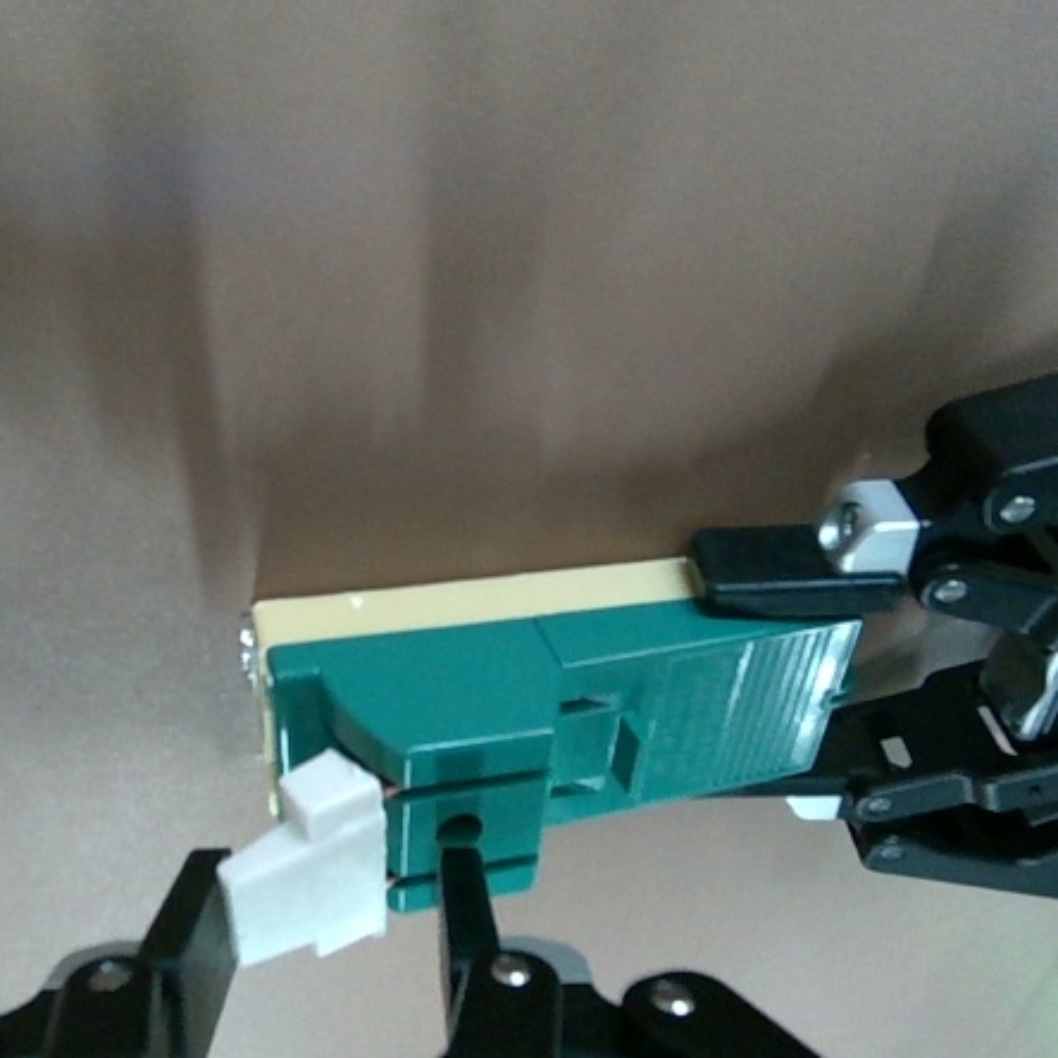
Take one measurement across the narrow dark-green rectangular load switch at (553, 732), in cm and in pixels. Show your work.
True size ~ 11.7 cm
Edges: (268, 762), (832, 704)
Size in the image = sqrt((832 - 268)**2 + (762 - 704)**2) = 567 px
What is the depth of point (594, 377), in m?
0.17
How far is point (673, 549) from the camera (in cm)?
19.7
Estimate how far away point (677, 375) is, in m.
0.17
